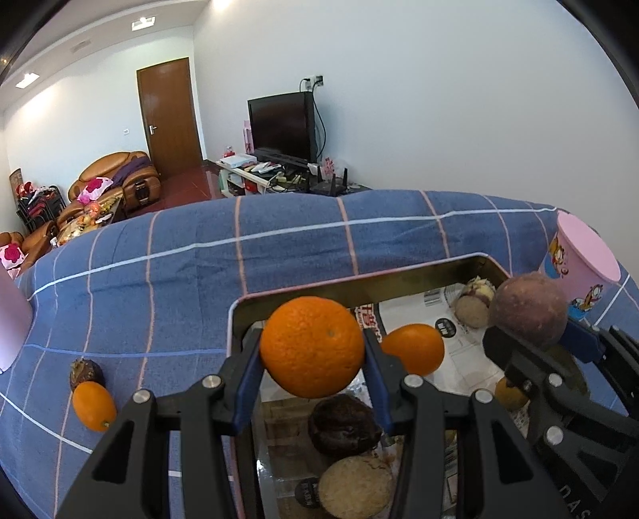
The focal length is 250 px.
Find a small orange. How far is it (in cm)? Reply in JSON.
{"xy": [311, 345], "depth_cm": 9.0}
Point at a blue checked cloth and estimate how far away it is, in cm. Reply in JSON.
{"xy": [138, 296], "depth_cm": 18.2}
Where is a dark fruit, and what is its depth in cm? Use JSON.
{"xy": [342, 428], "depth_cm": 9.6}
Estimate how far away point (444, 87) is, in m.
0.662
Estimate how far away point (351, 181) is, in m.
1.346
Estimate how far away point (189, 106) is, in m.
2.914
